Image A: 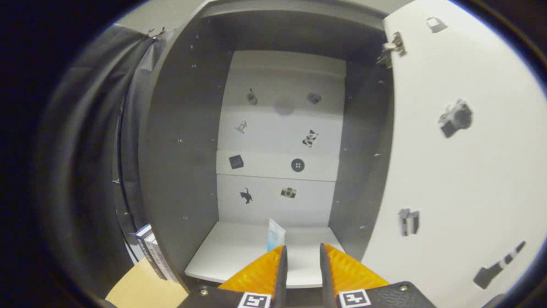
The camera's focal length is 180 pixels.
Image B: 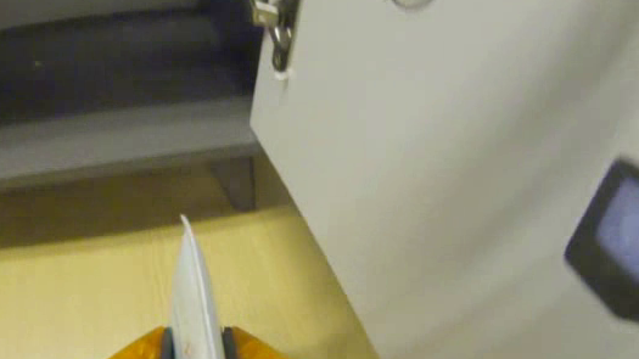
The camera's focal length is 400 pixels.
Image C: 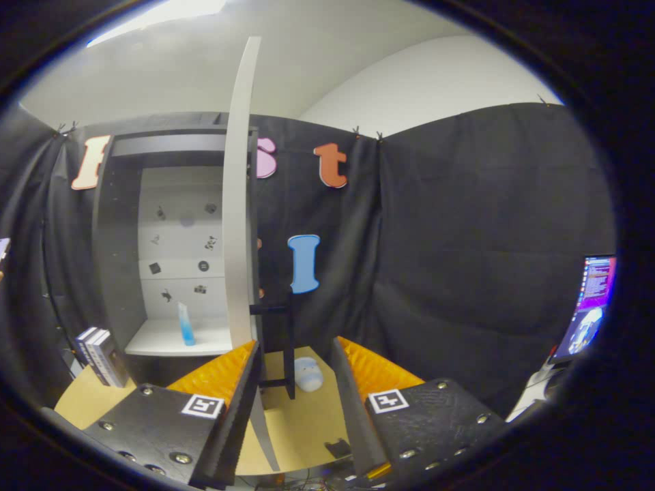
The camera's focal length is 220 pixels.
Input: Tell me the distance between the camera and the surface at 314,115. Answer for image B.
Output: It's 8.3 inches away.
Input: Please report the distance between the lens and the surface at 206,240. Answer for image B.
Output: Roughly 13.4 inches from the viewpoint.
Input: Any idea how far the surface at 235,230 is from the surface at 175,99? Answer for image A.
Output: Looks like 15.5 inches.
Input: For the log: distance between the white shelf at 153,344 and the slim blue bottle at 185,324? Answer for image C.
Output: Roughly 4.7 inches in a straight line.
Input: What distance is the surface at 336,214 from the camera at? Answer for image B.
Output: About 8.4 inches.
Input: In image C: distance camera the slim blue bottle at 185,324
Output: It's 17.9 inches away.
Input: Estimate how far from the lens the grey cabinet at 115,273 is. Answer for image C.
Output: Roughly 14.4 inches.
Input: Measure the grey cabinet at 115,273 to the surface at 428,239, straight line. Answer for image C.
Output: Looks like 47.3 inches.
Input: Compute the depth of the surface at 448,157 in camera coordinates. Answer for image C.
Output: Maybe 34.9 inches.
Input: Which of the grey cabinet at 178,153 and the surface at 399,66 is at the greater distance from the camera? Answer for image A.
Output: That would be the grey cabinet at 178,153.
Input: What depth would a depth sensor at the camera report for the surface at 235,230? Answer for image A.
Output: Around 17.5 inches.
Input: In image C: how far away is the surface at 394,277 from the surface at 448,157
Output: roughly 30.1 inches
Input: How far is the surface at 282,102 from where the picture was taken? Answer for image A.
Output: 20.1 inches, roughly.
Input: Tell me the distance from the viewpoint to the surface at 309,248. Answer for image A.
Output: 14.4 inches from the camera.
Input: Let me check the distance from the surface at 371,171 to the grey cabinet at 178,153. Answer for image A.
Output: approx 13.8 inches
